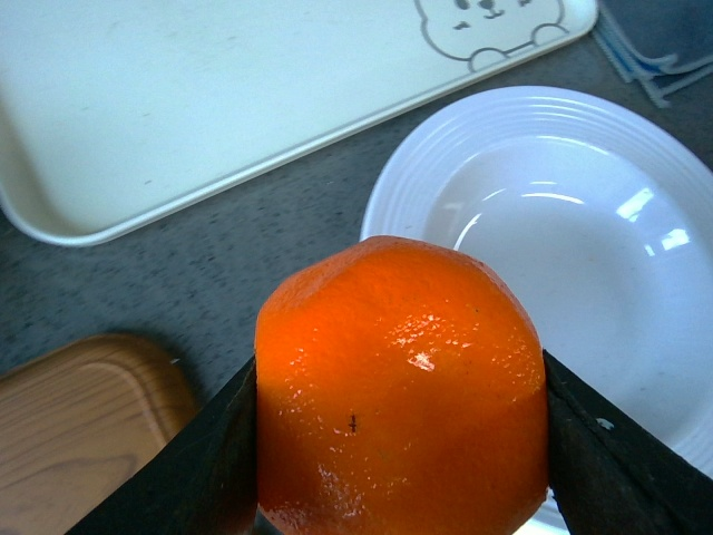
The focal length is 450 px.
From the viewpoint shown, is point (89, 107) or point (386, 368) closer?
point (386, 368)

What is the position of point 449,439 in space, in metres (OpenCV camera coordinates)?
(0.017, 0.030, 0.081)

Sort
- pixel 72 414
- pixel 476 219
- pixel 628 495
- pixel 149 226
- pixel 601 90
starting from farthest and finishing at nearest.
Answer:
1. pixel 601 90
2. pixel 476 219
3. pixel 149 226
4. pixel 72 414
5. pixel 628 495

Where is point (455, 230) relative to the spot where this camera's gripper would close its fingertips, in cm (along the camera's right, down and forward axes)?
(4.3, -4.4, 13.2)

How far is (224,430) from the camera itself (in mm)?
73

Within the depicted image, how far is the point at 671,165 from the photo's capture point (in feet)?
0.806

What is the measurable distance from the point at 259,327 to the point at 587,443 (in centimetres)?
6.5

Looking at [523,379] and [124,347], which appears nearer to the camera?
[523,379]

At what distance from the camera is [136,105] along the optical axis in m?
0.238

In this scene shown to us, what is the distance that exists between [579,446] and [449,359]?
0.088 ft

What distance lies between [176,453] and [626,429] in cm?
7.4

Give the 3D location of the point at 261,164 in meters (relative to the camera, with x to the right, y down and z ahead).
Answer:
(-0.049, -0.057, 0.231)

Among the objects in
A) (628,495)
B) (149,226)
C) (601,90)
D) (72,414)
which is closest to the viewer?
(628,495)

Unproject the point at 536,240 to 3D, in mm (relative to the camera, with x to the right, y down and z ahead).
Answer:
(101, -19, 247)

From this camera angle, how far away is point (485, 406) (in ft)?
0.271

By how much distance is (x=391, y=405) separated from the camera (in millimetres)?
82

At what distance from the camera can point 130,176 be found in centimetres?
22.5

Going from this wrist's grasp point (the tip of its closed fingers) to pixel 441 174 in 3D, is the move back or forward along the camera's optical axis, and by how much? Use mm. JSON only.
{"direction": "forward", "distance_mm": 120}

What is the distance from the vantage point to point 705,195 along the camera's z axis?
0.796 ft

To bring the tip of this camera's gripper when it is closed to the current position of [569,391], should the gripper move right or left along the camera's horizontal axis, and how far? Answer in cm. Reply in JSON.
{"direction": "right", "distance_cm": 3.1}

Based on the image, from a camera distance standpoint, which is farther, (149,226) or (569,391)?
(149,226)

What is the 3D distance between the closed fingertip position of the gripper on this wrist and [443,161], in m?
0.148

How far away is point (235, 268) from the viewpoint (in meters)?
0.222

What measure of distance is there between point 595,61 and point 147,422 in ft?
1.145

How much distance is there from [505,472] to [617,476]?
0.019 metres

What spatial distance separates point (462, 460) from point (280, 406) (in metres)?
0.035

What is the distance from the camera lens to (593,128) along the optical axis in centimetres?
24.4
